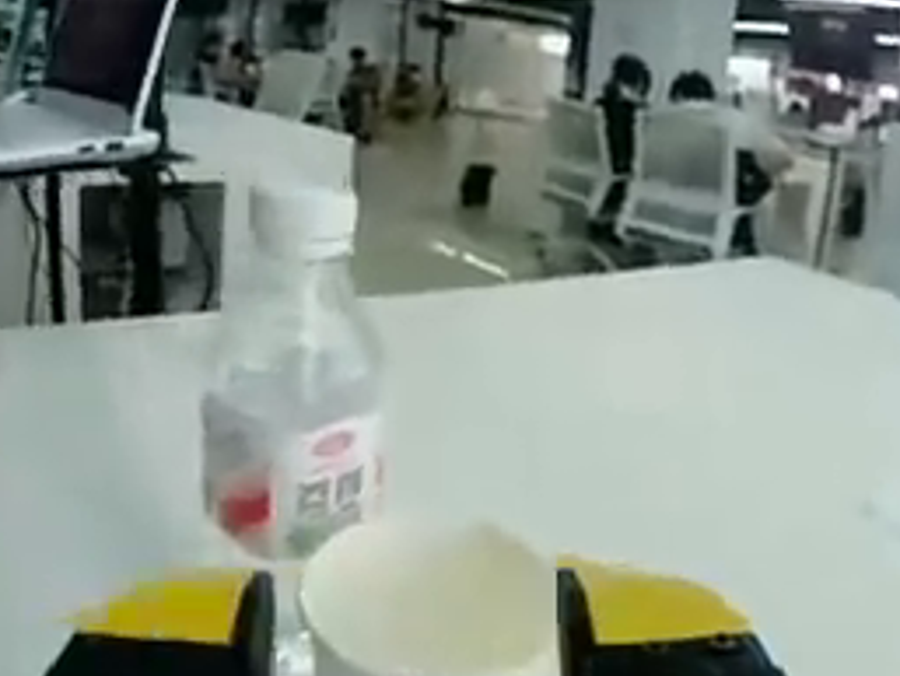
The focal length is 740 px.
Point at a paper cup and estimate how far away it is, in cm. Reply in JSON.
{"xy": [428, 618], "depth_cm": 17.3}
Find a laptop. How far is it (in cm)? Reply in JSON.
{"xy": [71, 141], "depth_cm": 54.8}
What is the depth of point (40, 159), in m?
0.52
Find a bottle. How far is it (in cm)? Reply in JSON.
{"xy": [288, 408], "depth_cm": 21.1}
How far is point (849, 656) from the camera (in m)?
0.24
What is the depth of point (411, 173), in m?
4.89
